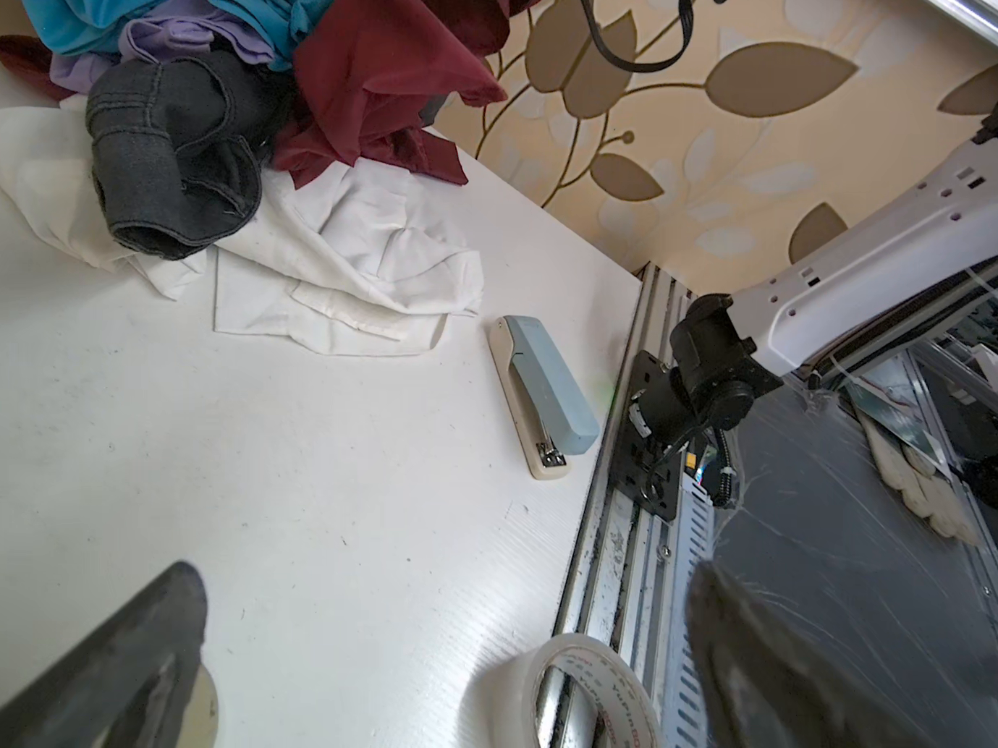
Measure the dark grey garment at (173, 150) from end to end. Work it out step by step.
Actual size: about 15.4 cm
Edges: (140, 251), (205, 54)
Size in the image = sqrt((205 - 140)^2 + (251 - 54)^2) = 207 px
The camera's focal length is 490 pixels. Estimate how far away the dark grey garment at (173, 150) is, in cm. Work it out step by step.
Distance from the camera = focal length * actual size / size in the image = 490 * 15.4 / 207 = 36.5 cm
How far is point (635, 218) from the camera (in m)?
0.733
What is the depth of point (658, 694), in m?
0.354
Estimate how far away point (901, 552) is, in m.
0.567
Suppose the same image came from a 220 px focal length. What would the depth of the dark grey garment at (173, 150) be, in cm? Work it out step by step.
Distance from the camera = focal length * actual size / size in the image = 220 * 15.4 / 207 = 16.4 cm
